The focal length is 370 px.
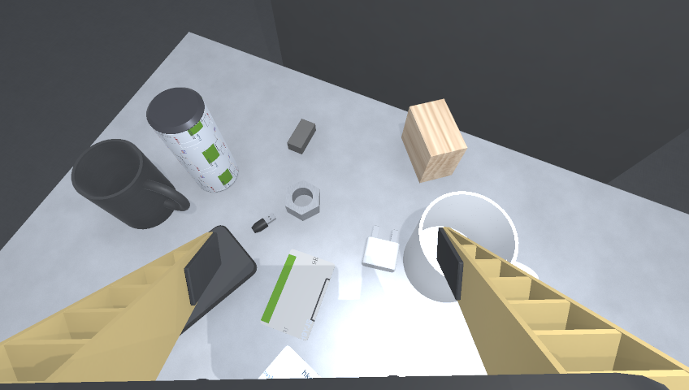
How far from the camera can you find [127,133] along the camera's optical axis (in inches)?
19.22

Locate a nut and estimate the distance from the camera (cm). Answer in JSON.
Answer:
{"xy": [302, 191], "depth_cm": 44.5}

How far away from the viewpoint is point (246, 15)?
1.76 metres

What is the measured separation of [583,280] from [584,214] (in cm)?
8.1

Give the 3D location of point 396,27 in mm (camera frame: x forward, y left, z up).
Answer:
(685, -96, 309)

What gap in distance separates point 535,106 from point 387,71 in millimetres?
298

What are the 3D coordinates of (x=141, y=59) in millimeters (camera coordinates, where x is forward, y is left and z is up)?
(1643, 894, 596)

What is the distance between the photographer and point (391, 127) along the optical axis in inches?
19.50

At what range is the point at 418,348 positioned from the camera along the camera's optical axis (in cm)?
38.4

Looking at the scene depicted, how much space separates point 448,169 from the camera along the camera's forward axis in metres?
0.45

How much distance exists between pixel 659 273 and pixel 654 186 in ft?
4.22

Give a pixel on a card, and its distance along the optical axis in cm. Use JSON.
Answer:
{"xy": [298, 294], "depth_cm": 40.4}

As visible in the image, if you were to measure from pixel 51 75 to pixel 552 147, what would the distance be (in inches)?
75.95

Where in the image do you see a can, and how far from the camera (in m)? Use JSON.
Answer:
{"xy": [192, 137], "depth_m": 0.349}

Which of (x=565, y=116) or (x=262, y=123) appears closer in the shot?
(x=262, y=123)

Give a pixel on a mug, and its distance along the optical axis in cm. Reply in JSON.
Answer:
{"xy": [469, 223], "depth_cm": 40.3}

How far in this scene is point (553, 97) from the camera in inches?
26.44

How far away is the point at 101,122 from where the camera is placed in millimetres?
1505

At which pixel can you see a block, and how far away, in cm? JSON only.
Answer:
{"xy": [432, 140], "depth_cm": 40.9}

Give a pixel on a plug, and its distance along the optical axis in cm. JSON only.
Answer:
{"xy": [381, 252], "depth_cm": 40.8}

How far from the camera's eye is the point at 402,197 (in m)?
0.45

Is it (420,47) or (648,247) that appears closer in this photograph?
(648,247)

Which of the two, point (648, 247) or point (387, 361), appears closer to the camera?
point (387, 361)
